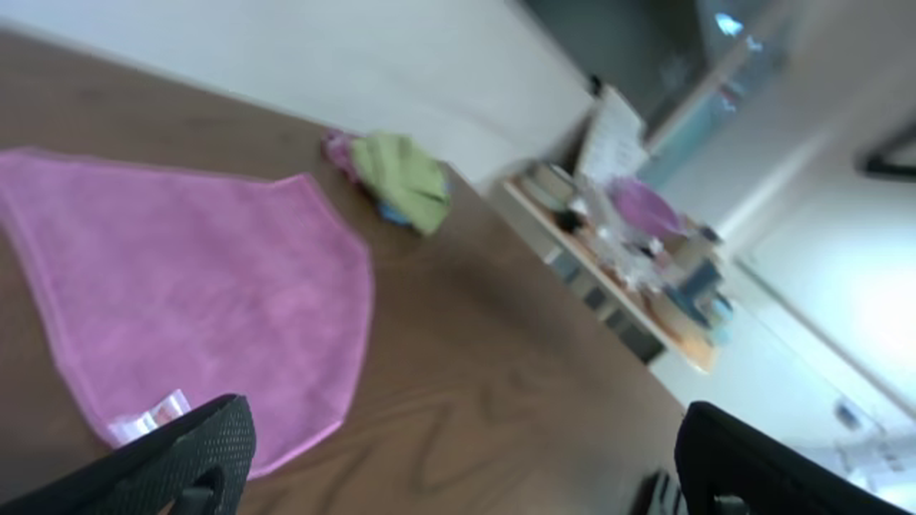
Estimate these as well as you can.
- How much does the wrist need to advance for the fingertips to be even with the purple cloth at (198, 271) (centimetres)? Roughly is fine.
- 25 centimetres
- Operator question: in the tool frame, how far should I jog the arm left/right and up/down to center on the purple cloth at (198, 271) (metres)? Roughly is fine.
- 0.21 metres left / 0.10 metres down
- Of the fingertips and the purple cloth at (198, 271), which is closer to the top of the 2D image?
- the purple cloth at (198, 271)
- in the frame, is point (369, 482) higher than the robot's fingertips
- no
